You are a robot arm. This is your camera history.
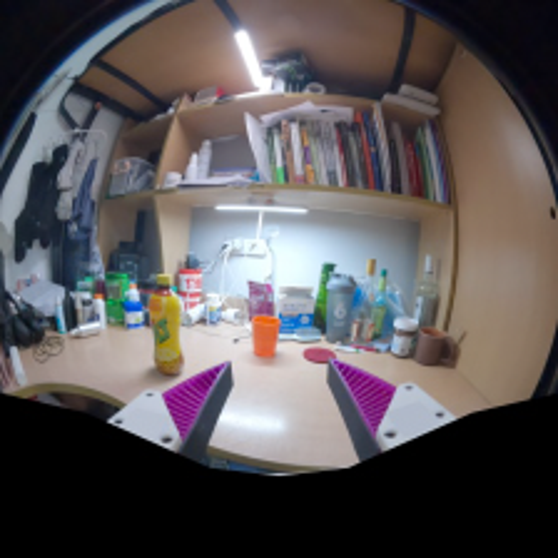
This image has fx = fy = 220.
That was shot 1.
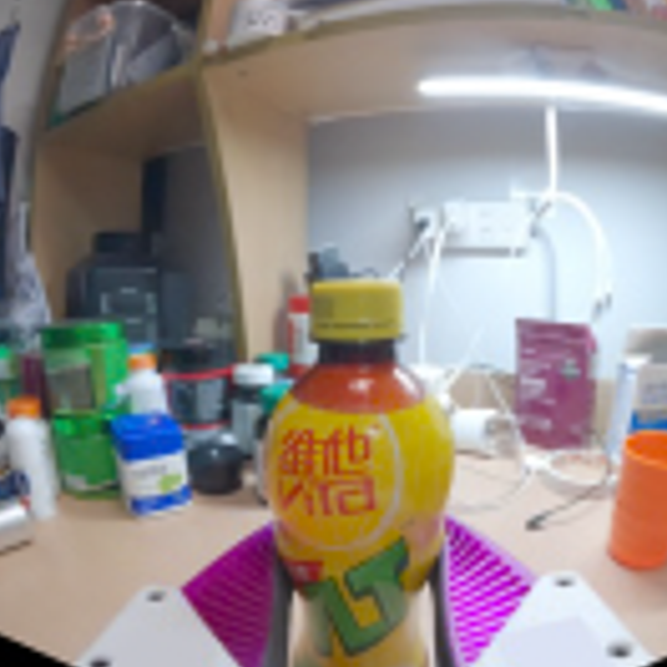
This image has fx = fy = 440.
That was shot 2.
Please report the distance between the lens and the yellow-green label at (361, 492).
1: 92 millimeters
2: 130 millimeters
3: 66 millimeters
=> 1
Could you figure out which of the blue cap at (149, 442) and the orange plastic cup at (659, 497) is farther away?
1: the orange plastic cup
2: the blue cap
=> 2
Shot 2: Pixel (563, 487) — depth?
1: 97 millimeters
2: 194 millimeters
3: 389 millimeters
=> 3
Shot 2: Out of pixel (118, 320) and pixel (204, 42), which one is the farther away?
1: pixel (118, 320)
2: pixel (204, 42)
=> 1
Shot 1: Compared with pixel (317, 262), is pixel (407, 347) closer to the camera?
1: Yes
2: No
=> 1
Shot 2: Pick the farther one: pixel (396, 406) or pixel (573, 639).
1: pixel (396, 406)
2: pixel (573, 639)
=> 1
